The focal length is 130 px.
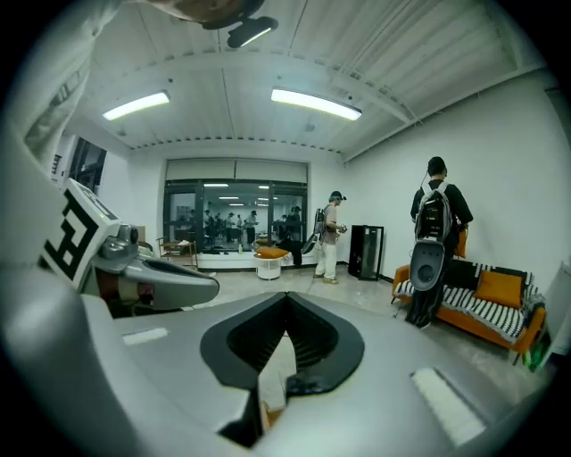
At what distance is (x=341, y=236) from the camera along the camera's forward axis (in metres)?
3.007

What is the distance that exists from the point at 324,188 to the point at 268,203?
1310mm

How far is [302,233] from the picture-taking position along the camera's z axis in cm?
322.7

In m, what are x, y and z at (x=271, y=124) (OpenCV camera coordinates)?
(-0.278, -1.831, 2.084)

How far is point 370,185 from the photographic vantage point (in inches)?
92.16

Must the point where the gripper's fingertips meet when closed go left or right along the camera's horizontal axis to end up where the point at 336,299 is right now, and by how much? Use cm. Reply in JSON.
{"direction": "right", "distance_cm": 69.7}

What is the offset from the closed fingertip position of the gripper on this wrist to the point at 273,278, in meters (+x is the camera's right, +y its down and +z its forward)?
(-0.244, 0.922, 2.273)

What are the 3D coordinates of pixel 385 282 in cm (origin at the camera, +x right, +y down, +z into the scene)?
(173.9, 99.5, 196.0)

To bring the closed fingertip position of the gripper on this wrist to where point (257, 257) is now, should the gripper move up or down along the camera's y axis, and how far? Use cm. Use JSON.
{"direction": "down", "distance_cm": 49.8}

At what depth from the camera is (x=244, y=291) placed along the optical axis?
189.4cm

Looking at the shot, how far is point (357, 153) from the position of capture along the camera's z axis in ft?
8.192

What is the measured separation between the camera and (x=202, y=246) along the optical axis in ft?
9.128

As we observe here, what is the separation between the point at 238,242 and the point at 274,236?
2.754 ft

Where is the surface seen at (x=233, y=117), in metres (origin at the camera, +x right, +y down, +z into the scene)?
(-0.914, -1.848, 1.833)

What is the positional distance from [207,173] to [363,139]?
3414mm

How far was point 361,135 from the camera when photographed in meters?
2.123

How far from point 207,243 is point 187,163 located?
1.912 m

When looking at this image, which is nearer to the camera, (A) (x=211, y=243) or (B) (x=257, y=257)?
(B) (x=257, y=257)

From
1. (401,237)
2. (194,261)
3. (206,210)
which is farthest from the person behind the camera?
(206,210)

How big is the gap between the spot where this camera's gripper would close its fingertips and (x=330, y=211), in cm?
211.6

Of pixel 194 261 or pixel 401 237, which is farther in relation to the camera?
pixel 194 261

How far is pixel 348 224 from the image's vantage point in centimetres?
300.2

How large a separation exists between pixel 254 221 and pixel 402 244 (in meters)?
2.902

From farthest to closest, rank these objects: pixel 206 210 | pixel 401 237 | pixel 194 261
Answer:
1. pixel 206 210
2. pixel 194 261
3. pixel 401 237

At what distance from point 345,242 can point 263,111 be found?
10.163 feet

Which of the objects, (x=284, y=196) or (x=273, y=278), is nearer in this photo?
(x=273, y=278)

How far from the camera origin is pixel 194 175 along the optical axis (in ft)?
8.534
